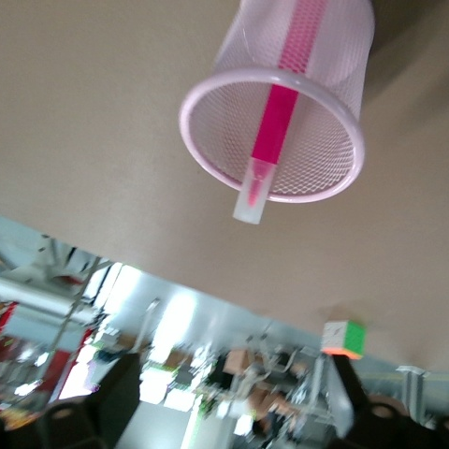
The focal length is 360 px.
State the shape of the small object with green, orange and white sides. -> a cube
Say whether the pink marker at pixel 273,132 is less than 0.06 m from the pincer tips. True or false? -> False
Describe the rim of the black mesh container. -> the mesh container is pale pink, not black; its rim is round
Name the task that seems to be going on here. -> moving a marker into or out of a cup
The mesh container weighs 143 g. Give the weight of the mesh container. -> 143 g
